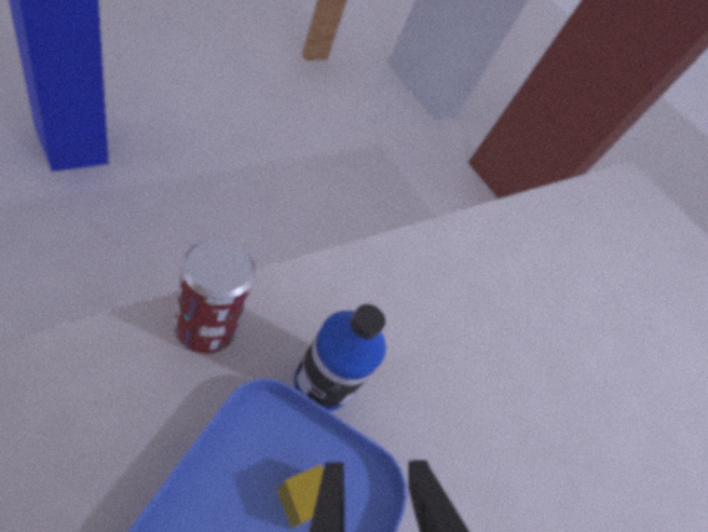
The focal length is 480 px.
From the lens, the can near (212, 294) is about 42.4 cm away.
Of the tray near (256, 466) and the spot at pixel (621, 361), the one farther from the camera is the spot at pixel (621, 361).
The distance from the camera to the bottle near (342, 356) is 44.3 cm.
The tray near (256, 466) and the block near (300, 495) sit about 6.0 cm from each other.
